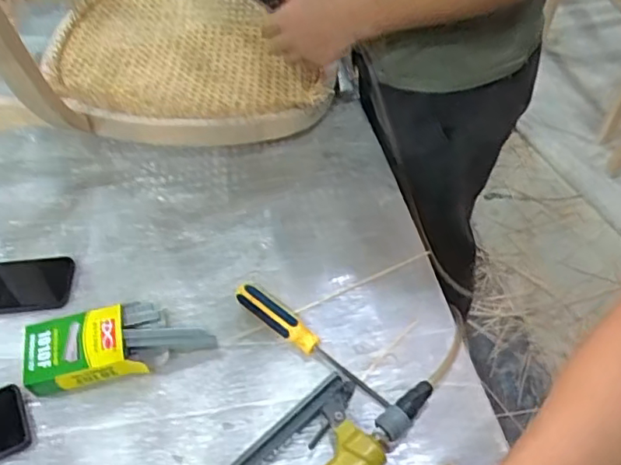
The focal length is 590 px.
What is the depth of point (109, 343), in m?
0.655
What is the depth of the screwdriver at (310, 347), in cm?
66.1
